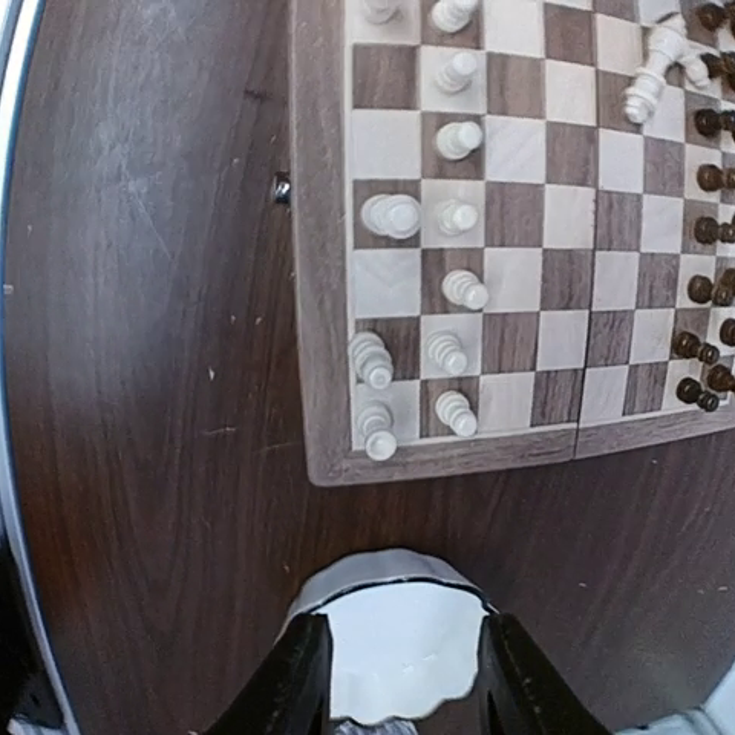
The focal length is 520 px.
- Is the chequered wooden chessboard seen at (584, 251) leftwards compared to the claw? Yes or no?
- no
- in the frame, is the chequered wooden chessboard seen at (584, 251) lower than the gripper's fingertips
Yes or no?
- No.
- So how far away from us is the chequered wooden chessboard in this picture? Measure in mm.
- Depth: 240 millimeters.
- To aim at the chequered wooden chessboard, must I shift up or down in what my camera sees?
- It's up.
